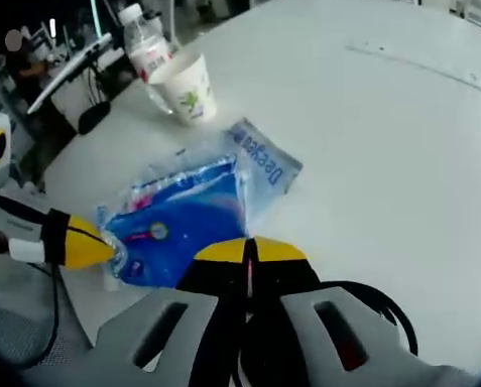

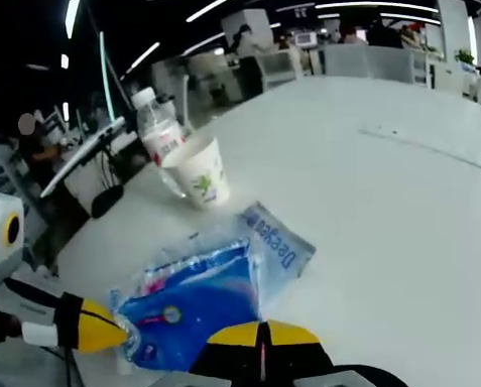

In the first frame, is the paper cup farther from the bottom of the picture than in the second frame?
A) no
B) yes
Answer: B
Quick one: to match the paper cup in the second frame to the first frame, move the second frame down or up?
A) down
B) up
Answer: B
